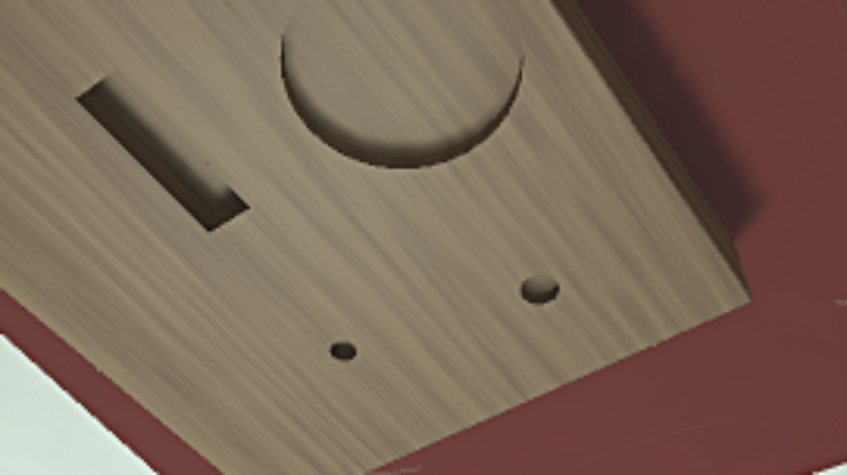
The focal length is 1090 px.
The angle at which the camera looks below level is 53 deg.
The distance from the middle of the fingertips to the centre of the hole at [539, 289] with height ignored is 5.7 cm.
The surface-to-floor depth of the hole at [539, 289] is 0.4 cm.
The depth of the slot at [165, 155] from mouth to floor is 0.8 cm.
